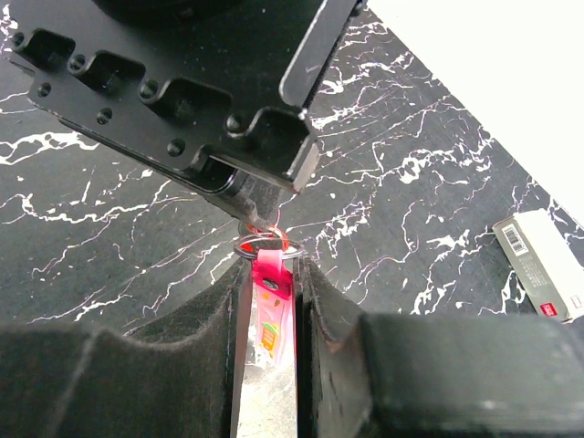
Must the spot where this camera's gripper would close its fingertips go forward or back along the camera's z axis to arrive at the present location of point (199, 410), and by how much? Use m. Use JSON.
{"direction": "back", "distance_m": 0.083}

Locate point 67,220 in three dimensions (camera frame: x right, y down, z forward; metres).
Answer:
(-0.154, -0.001, 0.244)

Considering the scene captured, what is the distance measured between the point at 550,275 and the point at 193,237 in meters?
0.339

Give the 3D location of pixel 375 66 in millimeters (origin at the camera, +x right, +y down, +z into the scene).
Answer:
(106, -201, 458)

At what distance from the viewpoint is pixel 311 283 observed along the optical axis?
107mm

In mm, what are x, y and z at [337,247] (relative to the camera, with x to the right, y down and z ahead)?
(39, 22, 313)

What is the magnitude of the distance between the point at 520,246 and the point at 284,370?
0.283 meters

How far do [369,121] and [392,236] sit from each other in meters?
0.142

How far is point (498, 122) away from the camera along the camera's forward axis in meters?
0.495

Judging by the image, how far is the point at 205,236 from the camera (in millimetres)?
274

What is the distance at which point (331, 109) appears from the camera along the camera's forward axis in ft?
1.283

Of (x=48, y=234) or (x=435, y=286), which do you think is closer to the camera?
(x=48, y=234)

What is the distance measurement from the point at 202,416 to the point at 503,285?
37.8 cm

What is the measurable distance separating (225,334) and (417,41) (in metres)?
0.556

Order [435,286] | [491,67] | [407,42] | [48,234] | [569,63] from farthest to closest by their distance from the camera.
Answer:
[407,42]
[491,67]
[569,63]
[435,286]
[48,234]

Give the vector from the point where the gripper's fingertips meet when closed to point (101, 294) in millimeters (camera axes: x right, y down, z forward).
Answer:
(-116, 30, 82)

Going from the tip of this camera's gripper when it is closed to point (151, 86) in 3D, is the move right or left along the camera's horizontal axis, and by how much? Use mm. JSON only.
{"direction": "left", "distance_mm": 19}

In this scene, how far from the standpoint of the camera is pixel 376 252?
12.83 inches

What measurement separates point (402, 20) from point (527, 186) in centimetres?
29.6

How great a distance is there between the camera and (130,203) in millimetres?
265

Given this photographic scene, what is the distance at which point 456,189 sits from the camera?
406mm

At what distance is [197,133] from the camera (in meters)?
0.068

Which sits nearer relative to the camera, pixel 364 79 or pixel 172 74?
pixel 172 74

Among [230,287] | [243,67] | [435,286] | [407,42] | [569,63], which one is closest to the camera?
[243,67]

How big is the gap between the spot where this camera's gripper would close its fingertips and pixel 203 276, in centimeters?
12.6

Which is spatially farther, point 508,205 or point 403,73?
point 403,73

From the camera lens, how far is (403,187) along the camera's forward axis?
1.237 ft
